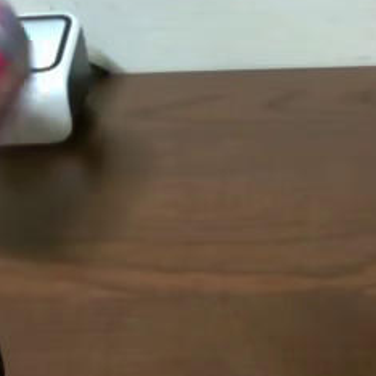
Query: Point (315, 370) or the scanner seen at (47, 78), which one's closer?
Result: Comparing the scanner seen at (47, 78) and point (315, 370), the smaller distance from the camera belongs to point (315, 370).
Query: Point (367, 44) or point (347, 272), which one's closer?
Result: Comparing point (347, 272) and point (367, 44), the smaller distance from the camera belongs to point (347, 272).
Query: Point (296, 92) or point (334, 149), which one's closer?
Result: Comparing point (334, 149) and point (296, 92), the smaller distance from the camera belongs to point (334, 149).
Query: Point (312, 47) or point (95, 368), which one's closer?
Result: Comparing point (95, 368) and point (312, 47), the smaller distance from the camera belongs to point (95, 368).
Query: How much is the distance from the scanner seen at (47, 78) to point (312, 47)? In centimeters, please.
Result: The Euclidean distance from the scanner seen at (47, 78) to point (312, 47) measures 28.5 centimeters.
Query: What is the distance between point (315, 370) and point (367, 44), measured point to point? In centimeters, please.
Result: Taking depth into account, point (315, 370) and point (367, 44) are 40.6 centimeters apart.
